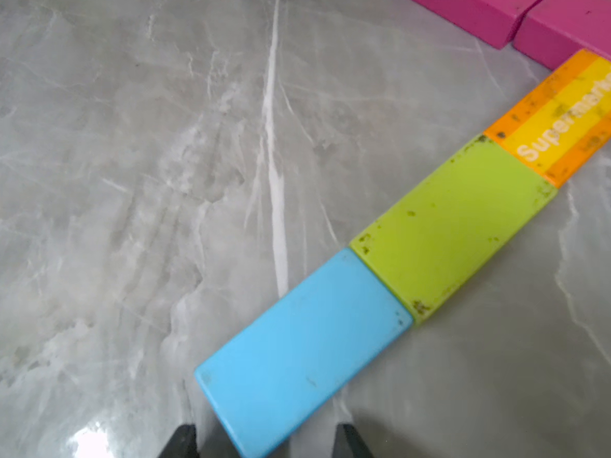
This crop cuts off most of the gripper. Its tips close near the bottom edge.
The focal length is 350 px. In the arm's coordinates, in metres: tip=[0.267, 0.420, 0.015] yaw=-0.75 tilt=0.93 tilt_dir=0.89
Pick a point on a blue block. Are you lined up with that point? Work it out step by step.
Blue block: at (293, 357)
Going straight down, the gripper lands at: (267, 445)
Gap right in the picture ≈ 0.008 m
Gap up in the picture ≈ 0.020 m
Picture right, in the arm's axes = (cos(yaw), sin(yaw)) = (cos(-0.75), sin(-0.75)) = (0.732, -0.682)
Picture up, in the arm's axes = (-sin(yaw), cos(yaw)) = (0.682, 0.732)
Move = gap right × picture right + gap up × picture up = 0.008 × (0.732, -0.682) + 0.020 × (0.682, 0.732) = (0.019, 0.009) m
Target = tip + move = (0.267, 0.420) + (0.019, 0.009) = (0.286, 0.429) m
Distance to move = √(0.019² + 0.009²) = 0.021 m
Lined up (within 0.02 m)? 0.021 ≥ 0.02, so no
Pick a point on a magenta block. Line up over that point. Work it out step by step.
Magenta block: at (577, 18)
Going straight down, the gripper lands at: (267, 445)
Gap right in the picture ≈ 0.122 m
Gap up in the picture ≈ 0.139 m
Picture right, in the arm's axes = (cos(yaw), sin(yaw)) = (cos(-0.75), sin(-0.75)) = (0.732, -0.682)
Picture up, in the arm's axes = (-sin(yaw), cos(yaw)) = (0.682, 0.732)
Move = gap right × picture right + gap up × picture up = 0.122 × (0.732, -0.682) + 0.139 × (0.682, 0.732) = (0.184, 0.019) m
Target = tip + move = (0.267, 0.420) + (0.184, 0.019) = (0.451, 0.439) m
Distance to move = √(0.184² + 0.019²) = 0.185 m
Lined up before the move (within 0.02 m)? 0.185 ≥ 0.02, so no
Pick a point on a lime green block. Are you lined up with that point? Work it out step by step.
Lime green block: at (429, 243)
Going straight down, the gripper lands at: (267, 445)
Gap right in the picture ≈ 0.050 m
Gap up in the picture ≈ 0.051 m
Picture right, in the arm's axes = (cos(yaw), sin(yaw)) = (cos(-0.75), sin(-0.75)) = (0.732, -0.682)
Picture up, in the arm's axes = (-sin(yaw), cos(yaw)) = (0.682, 0.732)
Move = gap right × picture right + gap up × picture up = 0.050 × (0.732, -0.682) + 0.051 × (0.682, 0.732) = (0.071, 0.003) m
Target = tip + move = (0.267, 0.420) + (0.071, 0.003) = (0.338, 0.423) m
Distance to move = √(0.071² + 0.003²) = 0.071 m
Lined up (within 0.02 m)? 0.071 ≥ 0.02, so no
